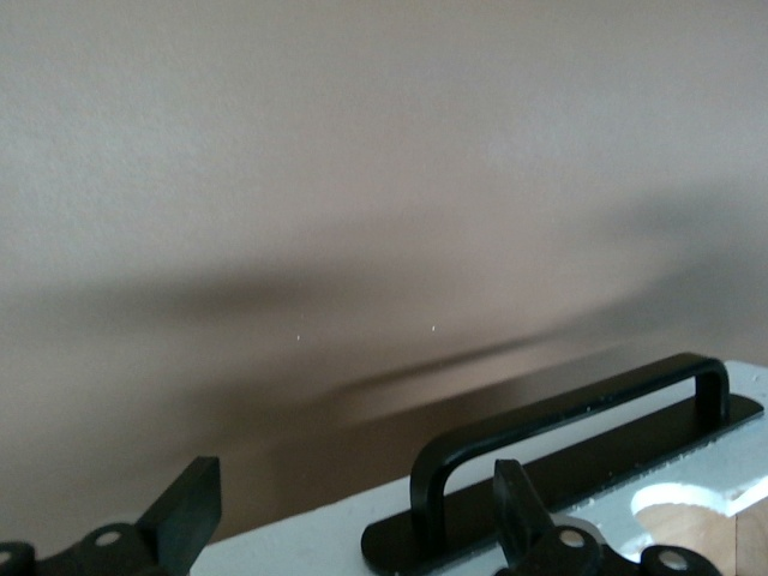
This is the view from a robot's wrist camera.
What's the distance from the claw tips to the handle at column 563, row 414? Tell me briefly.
My estimate: 3.4 inches.
